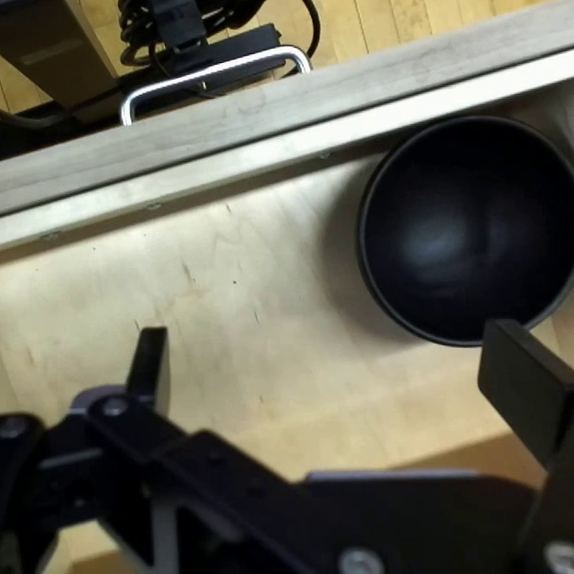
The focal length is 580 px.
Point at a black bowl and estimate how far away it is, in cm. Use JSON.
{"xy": [474, 227], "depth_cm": 34.6}
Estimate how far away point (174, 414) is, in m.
0.373
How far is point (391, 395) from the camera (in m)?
0.375
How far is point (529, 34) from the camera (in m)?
0.248
